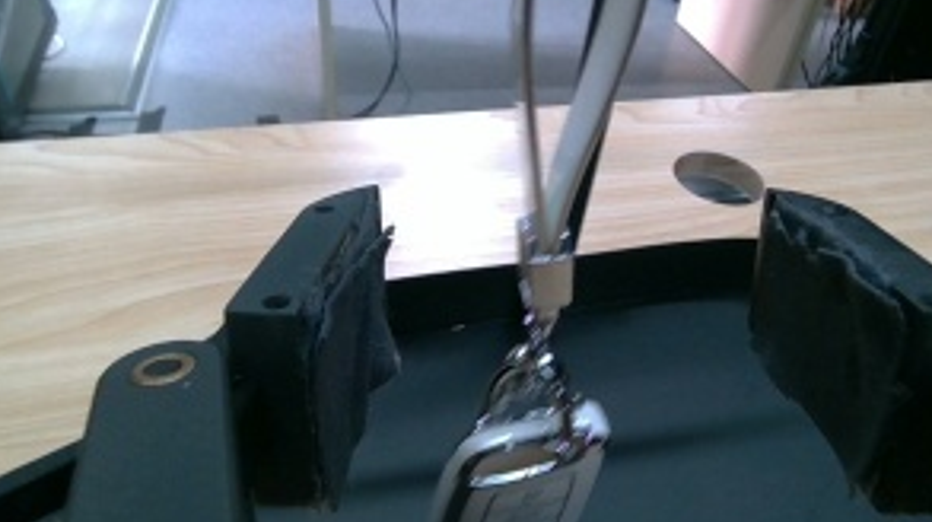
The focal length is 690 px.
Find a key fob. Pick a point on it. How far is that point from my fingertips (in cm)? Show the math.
Where the fingertips would meet: pixel (561, 275), depth ≈ 11.4 cm
Key fob: pixel (523, 466), depth ≈ 16.9 cm
Forward = object depth − fingertip depth = 16.9 − 11.4 = 5.5 cm
Right of the fingertips ≈ -0.5 cm
Down from the fingertips ≈ 5.0 cm
Distance = √(forward² + right² + down²) = √(5.5² + (-0.5)² + 5.0²) = 7.4 cm
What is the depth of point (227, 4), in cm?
207.4
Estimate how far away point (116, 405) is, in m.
0.063
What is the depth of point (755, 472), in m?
0.232
